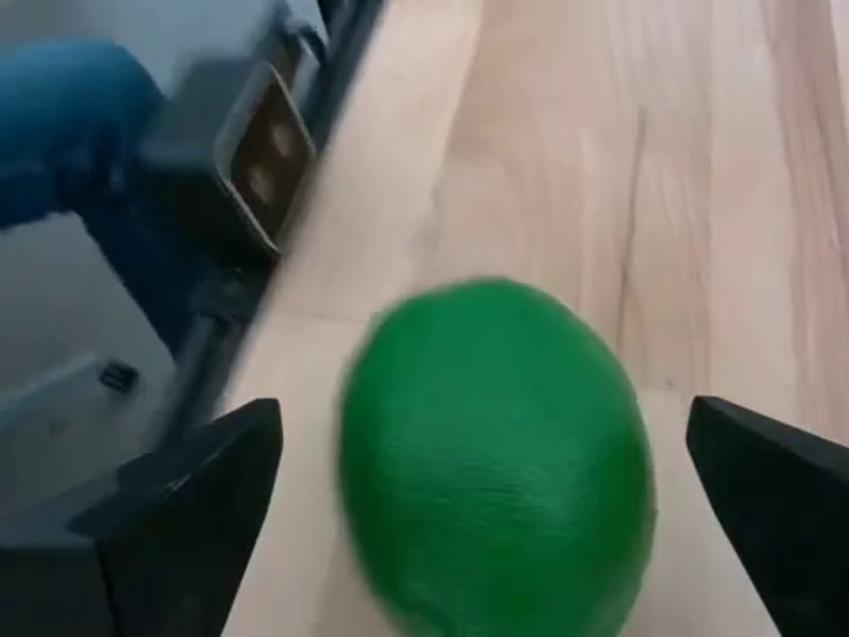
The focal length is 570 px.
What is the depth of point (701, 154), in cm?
20.1
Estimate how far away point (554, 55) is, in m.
0.229
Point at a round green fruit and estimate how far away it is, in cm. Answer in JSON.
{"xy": [499, 485], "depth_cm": 9.5}
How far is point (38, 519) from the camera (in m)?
0.062
